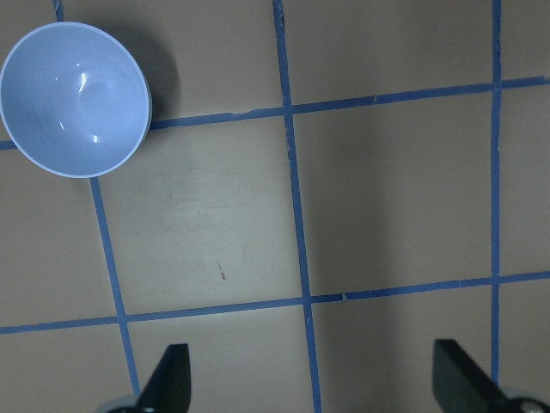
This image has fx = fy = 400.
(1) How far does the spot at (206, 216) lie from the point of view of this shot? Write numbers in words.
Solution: Forty-nine centimetres.
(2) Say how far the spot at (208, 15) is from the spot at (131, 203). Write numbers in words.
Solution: Twenty-four centimetres.
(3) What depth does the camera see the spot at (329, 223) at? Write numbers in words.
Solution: Forty-nine centimetres.
